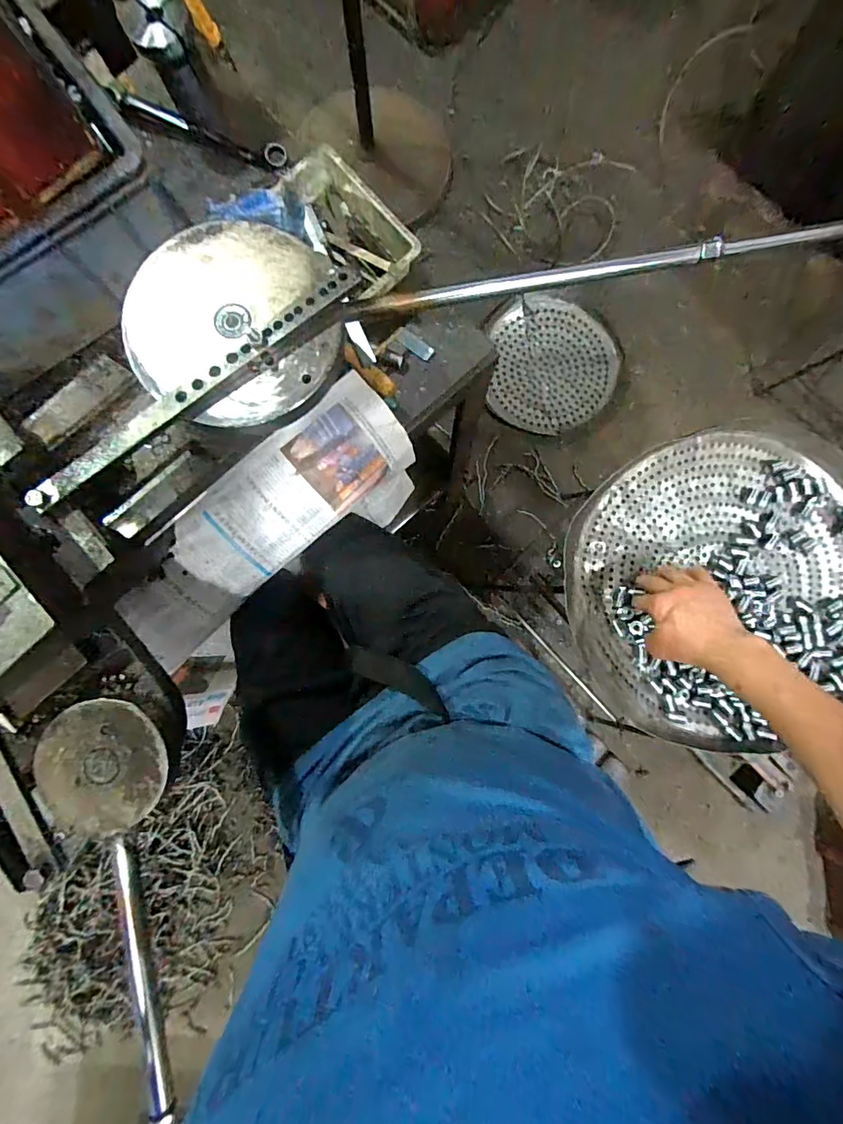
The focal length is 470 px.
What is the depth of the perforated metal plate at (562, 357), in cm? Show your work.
Endpoints: (550, 295), (550, 436)
Actual span ≈ 38.8 cm
Span in the image = 436 - 295 = 141 px
Distance = focal length × actual span / span in the image = 470 × 38.8 / 141 = 129.3 cm
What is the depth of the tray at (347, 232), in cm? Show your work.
Endpoints: (305, 156), (399, 284)
Actual span ≈ 18.4 cm
Span in the image = √((399 - 305)² + (284 - 156)²) = 159 px
Distance = focal length × actual span / span in the image = 470 × 18.4 / 159 = 54.4 cm
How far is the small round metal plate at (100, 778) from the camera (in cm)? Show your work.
Endpoints: (100, 698), (100, 838)
Actual span ≈ 10.7 cm
Span in the image = 838 - 698 = 140 px
Distance = focal length × actual span / span in the image = 470 × 10.7 / 140 = 35.9 cm
